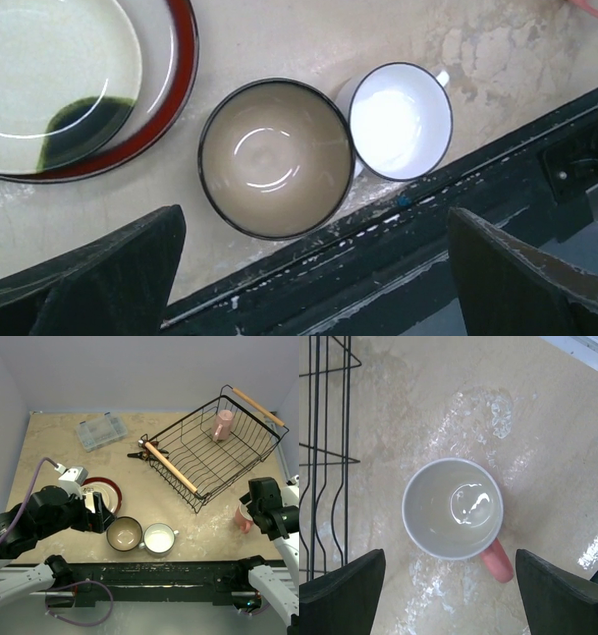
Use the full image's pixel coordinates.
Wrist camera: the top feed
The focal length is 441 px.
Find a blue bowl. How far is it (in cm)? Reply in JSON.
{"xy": [276, 158], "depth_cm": 39.9}
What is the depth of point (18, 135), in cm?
30.1
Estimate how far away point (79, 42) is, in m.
0.32
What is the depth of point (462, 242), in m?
0.13
